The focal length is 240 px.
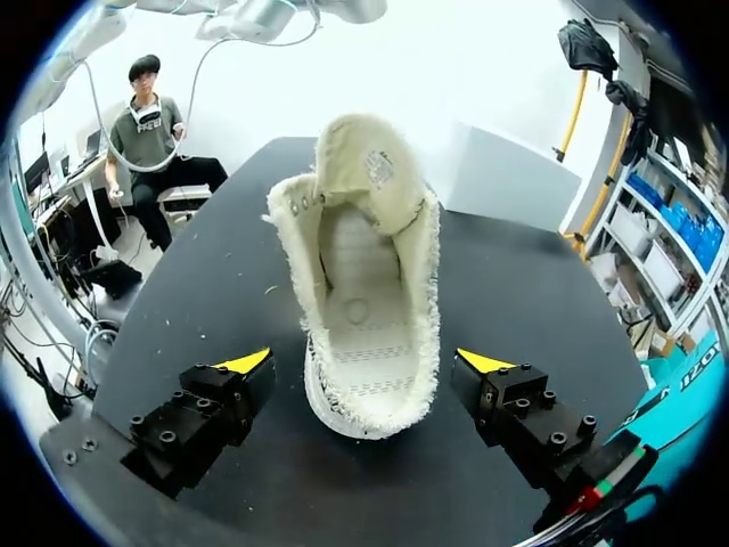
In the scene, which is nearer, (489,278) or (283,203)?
(283,203)

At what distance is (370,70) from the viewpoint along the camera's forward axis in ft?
3.378

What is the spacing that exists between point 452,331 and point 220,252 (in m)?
0.238

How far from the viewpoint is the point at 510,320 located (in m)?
0.206

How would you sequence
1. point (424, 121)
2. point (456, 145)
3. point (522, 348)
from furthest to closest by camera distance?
1. point (424, 121)
2. point (456, 145)
3. point (522, 348)

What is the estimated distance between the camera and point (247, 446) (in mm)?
103

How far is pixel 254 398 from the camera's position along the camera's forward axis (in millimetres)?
83

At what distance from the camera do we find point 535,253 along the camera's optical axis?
1.021 ft

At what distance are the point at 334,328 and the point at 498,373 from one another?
0.381 ft

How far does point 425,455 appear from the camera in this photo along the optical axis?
0.114 metres

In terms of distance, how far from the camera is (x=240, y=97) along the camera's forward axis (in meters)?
1.048

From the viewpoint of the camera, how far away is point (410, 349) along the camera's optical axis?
15.8cm

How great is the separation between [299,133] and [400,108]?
646mm

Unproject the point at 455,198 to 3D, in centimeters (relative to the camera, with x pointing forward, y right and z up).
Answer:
(34.3, 13.6, 11.1)

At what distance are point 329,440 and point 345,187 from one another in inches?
6.98

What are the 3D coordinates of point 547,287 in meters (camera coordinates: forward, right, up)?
(0.254, 0.241, -0.023)

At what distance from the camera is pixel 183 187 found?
1316mm

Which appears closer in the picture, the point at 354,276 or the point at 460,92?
the point at 354,276

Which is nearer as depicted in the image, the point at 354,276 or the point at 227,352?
the point at 227,352

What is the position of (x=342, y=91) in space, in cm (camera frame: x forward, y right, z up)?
(112.3, -14.3, 105.2)

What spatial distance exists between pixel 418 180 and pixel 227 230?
8.77 inches

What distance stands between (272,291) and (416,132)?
1.610ft

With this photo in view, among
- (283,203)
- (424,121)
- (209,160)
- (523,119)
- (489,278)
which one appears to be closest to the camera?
(283,203)
